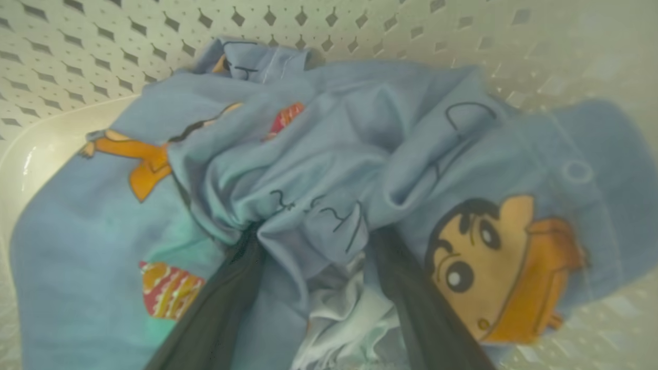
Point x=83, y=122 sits 13.0 cm from the camera.
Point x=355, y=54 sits 11.4 cm from the camera.
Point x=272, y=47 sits 10.8 cm from the camera.
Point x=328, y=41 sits 10.5 cm from the camera.
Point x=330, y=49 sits 11.1 cm from the camera.
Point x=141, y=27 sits 8.6 cm from the camera.
